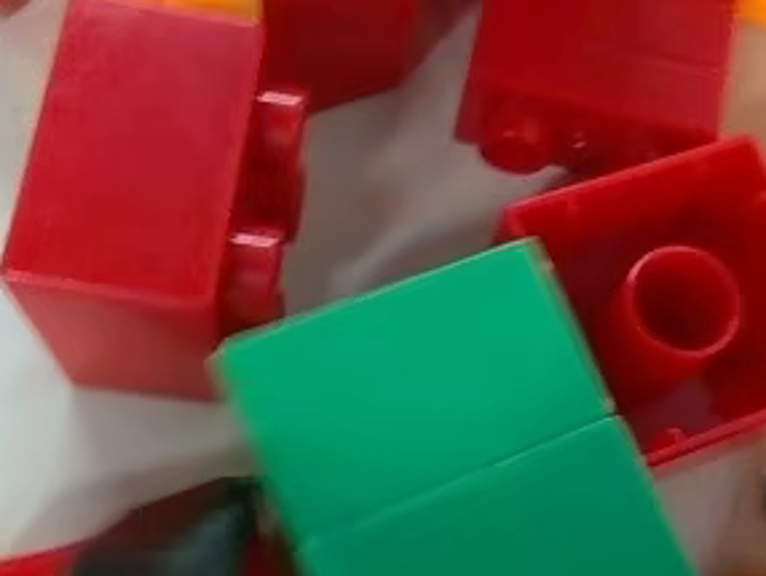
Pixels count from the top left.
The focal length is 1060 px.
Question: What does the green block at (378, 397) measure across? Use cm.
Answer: 1.8 centimeters

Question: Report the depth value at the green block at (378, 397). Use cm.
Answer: 9.3 centimeters

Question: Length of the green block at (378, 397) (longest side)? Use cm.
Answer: 3.1 centimeters

